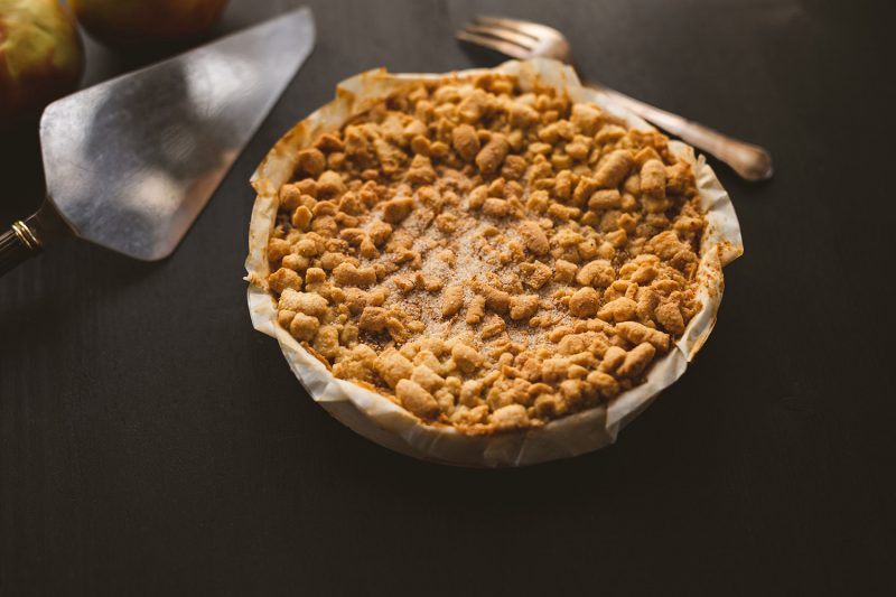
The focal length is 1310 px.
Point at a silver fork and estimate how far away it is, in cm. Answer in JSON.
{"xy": [559, 48], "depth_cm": 67.4}
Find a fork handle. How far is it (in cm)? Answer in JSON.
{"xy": [700, 137], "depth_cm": 64.4}
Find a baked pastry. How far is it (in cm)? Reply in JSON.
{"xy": [485, 251], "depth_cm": 57.9}
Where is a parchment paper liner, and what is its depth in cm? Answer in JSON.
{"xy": [447, 439], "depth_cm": 52.6}
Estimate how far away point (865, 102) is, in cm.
67.8
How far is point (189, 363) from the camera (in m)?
0.587
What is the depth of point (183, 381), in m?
0.581
